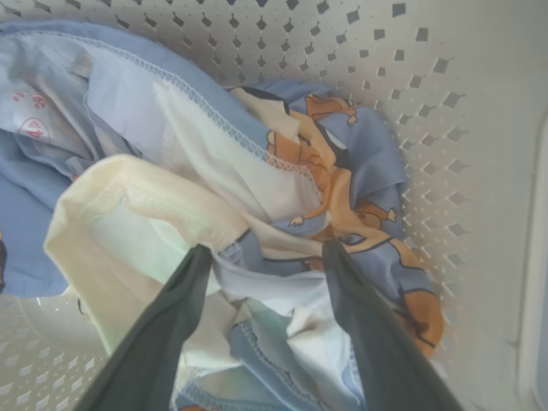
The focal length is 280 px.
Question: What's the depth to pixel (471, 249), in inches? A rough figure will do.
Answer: roughly 8 inches

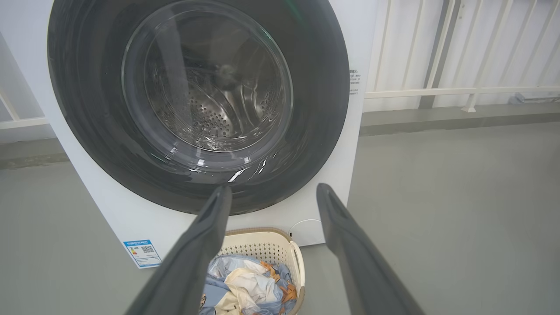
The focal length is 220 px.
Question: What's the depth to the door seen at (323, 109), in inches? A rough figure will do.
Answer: roughly 15 inches

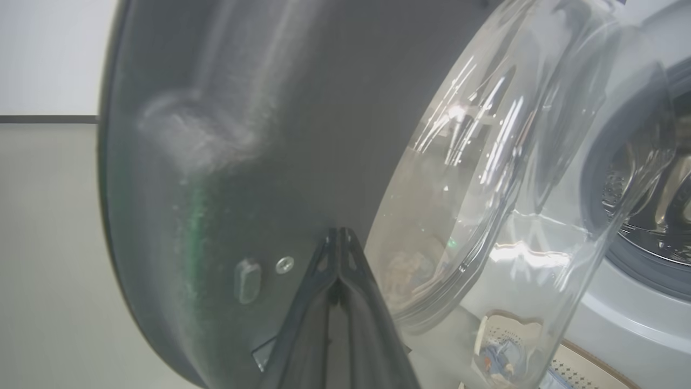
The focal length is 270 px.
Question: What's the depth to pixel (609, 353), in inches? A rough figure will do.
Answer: roughly 16 inches

